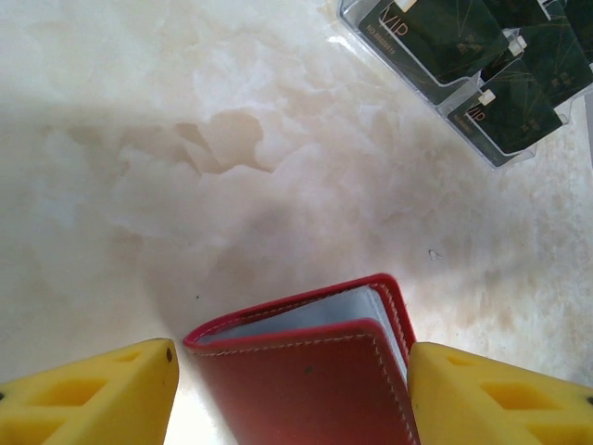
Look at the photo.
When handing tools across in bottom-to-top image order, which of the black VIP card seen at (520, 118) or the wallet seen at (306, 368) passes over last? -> the black VIP card
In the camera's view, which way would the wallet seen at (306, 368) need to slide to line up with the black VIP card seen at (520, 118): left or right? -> right
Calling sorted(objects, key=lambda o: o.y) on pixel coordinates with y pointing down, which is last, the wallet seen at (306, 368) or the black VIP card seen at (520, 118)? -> the wallet
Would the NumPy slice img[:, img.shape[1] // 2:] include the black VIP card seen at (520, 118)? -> yes
